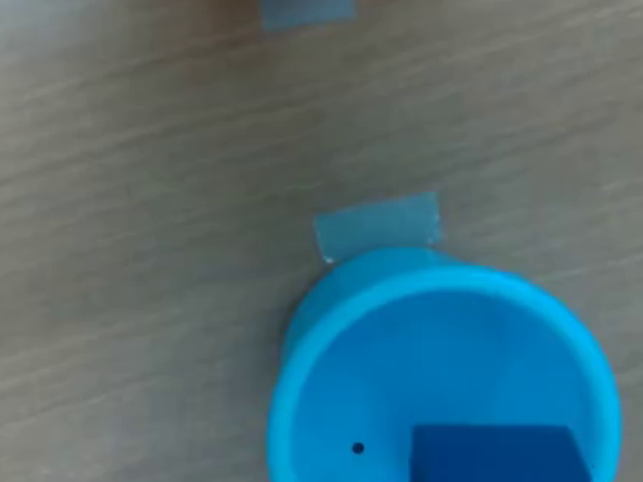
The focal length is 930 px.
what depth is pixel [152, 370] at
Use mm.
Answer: 330 mm
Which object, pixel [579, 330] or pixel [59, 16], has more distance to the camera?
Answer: pixel [59, 16]
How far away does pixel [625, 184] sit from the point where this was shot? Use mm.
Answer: 335 mm
